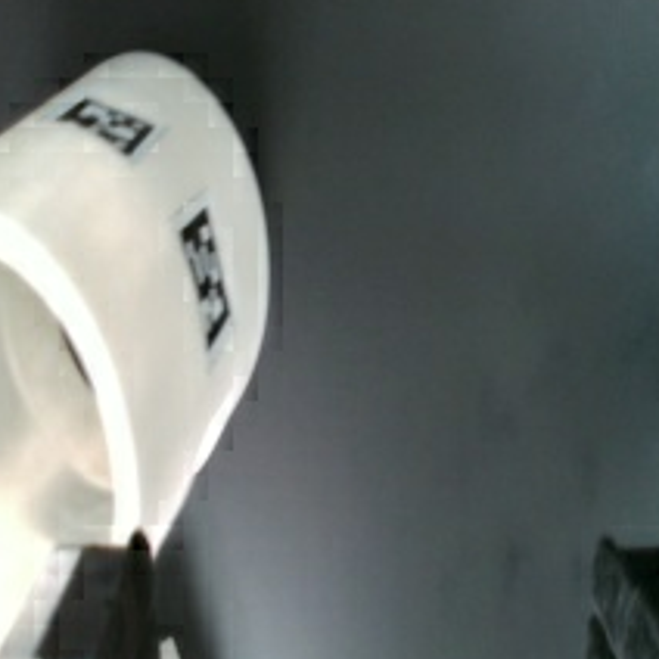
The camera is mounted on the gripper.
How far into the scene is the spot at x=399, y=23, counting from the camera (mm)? 180
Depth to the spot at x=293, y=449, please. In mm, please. 208
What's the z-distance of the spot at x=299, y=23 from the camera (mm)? 180
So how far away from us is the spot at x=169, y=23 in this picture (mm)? 180
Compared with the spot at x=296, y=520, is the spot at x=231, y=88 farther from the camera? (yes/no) No.
